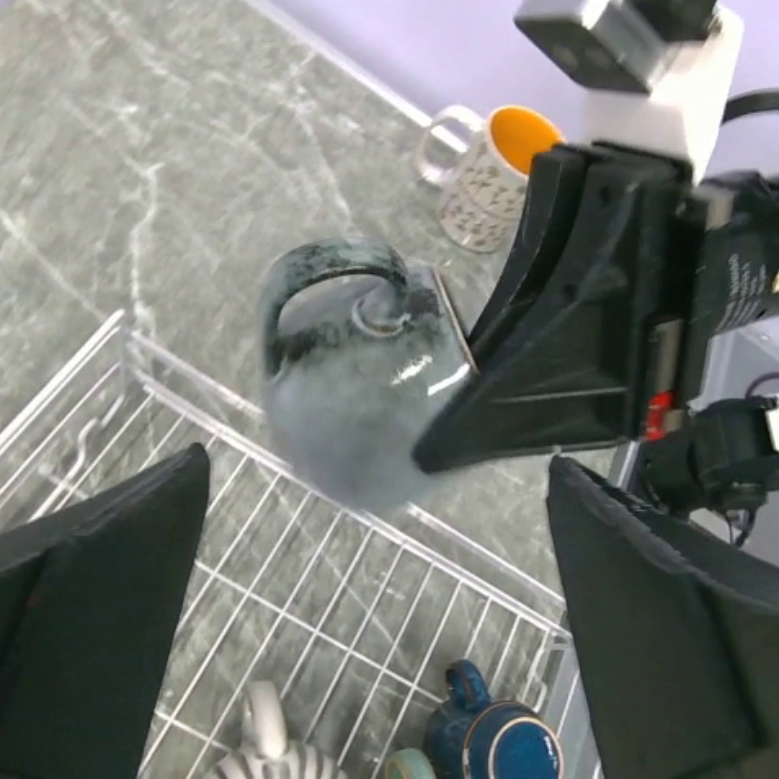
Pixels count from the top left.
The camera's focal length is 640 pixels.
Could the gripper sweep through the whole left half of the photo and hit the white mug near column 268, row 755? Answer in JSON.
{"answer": "yes"}
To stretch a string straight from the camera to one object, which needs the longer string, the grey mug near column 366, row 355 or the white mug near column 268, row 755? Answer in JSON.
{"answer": "the white mug"}
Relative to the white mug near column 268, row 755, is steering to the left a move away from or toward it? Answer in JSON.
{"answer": "toward"}
